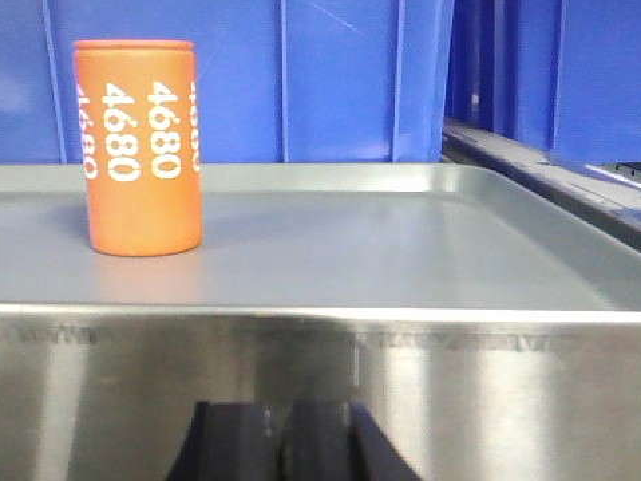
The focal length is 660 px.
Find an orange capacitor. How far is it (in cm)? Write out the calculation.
Pixel: (137, 146)
Opposite edges: (134, 41), (143, 255)
Apparent size = sqrt((143 - 134)^2 + (255 - 41)^2) = 214 px
True size ≈ 7.9 cm
Distance = focal length * true size / apparent size = 660 * 7.9 / 214 = 24.4 cm
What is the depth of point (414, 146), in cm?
40.0
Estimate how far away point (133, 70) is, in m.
0.24
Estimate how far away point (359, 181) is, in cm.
39.2
